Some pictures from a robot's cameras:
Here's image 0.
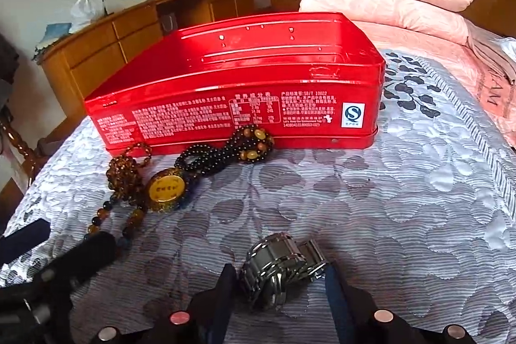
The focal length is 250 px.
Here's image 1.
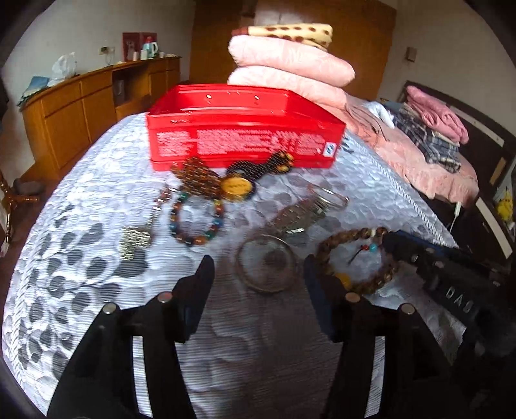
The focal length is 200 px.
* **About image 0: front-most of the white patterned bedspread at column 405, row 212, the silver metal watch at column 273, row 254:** The silver metal watch
